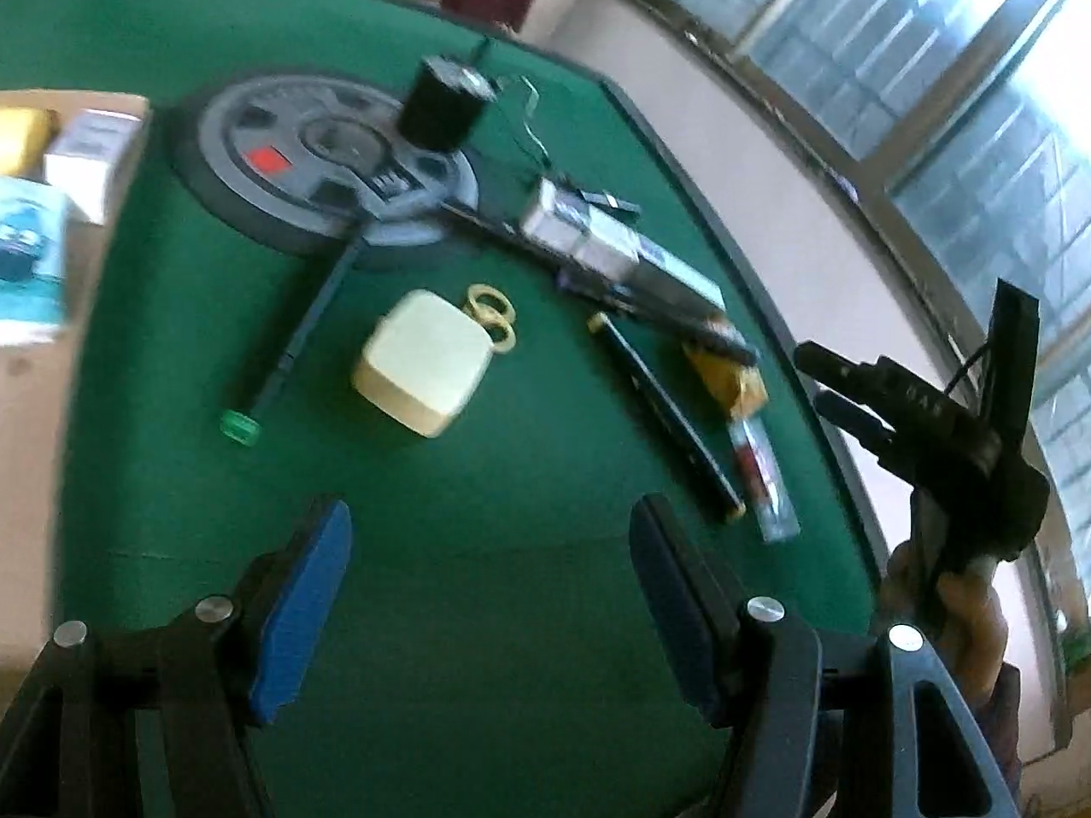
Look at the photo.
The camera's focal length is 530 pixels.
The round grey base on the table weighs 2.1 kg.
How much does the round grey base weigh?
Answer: 2.1 kg
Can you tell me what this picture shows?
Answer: A gripper with blue-lined fingers reaches over a green tabletop holding a pale square case, a round grey base, pens, small boxes and other odds and ends, with a window to the right.
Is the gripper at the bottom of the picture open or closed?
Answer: It's open
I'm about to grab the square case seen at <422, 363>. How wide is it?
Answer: 47 millimeters wide.
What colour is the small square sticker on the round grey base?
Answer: Red
